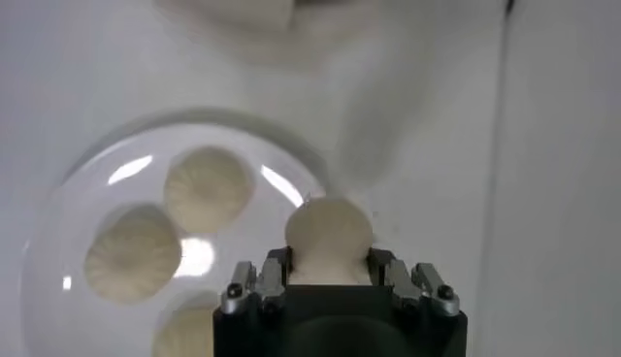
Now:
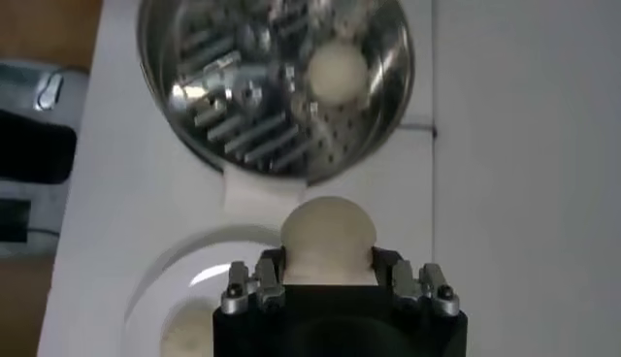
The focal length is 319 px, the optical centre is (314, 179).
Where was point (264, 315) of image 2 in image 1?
on the gripper
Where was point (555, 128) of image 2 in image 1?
out of view
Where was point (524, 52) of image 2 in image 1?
out of view
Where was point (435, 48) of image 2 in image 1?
out of view
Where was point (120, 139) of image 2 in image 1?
out of view
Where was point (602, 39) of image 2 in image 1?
out of view
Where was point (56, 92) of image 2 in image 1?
out of view
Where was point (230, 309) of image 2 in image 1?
on the gripper
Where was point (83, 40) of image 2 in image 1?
out of view
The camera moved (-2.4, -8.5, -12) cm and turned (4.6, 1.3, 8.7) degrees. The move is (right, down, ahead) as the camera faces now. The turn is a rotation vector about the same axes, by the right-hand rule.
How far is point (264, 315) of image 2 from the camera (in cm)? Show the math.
Same point in image 1: it moves with the camera, so can't triangulate
Estimated depth ≈ 14.2 cm
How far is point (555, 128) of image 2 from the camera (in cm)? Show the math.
Same point in image 1: out of view, so can't triangulate
Estimated depth ≈ 62.9 cm
